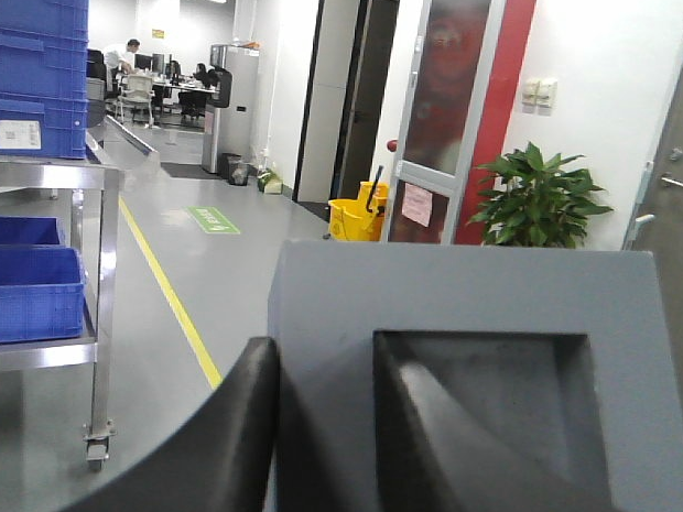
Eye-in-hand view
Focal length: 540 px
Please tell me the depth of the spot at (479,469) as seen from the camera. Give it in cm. 7.1 centimetres.
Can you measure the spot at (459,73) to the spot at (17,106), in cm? 234.3 centimetres.
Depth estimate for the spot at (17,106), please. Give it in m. 1.325 metres.
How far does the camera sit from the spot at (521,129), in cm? 288.0 centimetres.
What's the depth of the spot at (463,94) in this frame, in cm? 300.8 centimetres.
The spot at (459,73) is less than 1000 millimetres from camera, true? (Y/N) N.
